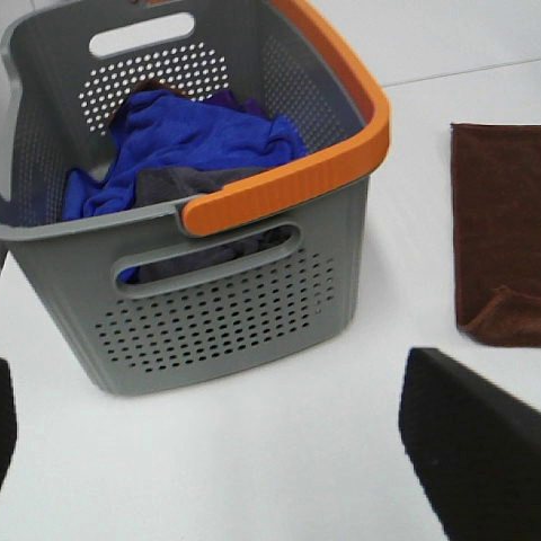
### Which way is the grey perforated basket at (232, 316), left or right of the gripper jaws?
Right

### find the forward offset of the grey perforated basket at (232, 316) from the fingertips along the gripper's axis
About 24.8 centimetres

